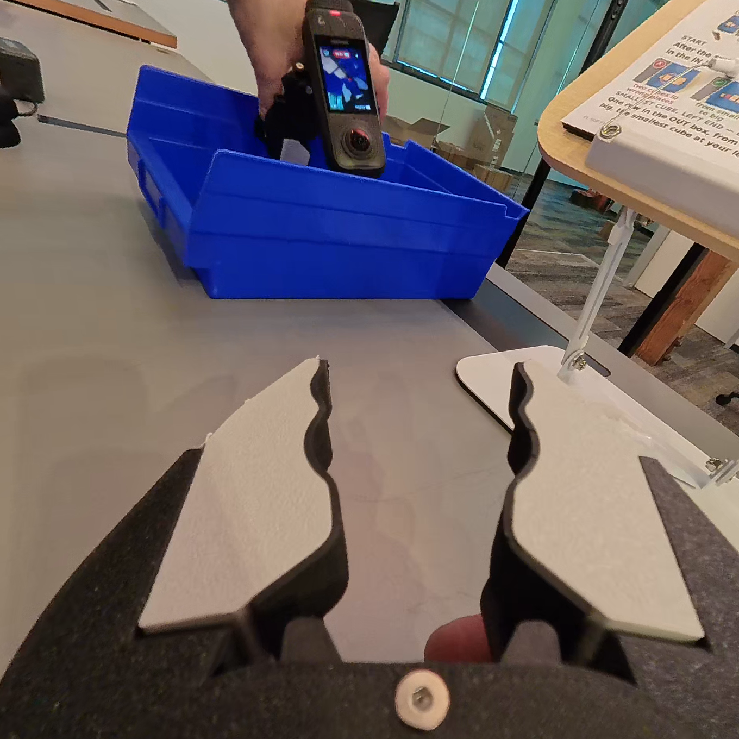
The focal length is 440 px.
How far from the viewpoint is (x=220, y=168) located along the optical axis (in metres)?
0.269

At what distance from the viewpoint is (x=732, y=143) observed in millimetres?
228

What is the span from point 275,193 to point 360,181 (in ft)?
0.191

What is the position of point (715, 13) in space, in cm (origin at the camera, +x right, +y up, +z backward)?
(23.1, 23.4, -28.1)

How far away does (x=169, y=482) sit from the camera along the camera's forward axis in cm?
8.5

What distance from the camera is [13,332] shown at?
0.834ft

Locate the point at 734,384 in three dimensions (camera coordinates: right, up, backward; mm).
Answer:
(2324, -98, -2515)

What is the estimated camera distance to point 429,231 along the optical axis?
374 millimetres

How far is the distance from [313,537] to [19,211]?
1.321 feet

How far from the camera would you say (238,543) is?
0.072 metres

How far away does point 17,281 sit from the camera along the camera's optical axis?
291 millimetres

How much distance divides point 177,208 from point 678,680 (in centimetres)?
34.3

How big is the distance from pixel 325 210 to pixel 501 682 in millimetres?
309

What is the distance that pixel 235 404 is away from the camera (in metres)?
0.250

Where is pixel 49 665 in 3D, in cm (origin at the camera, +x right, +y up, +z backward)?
(-4.0, -3.8, -5.8)

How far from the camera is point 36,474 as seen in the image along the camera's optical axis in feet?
0.623
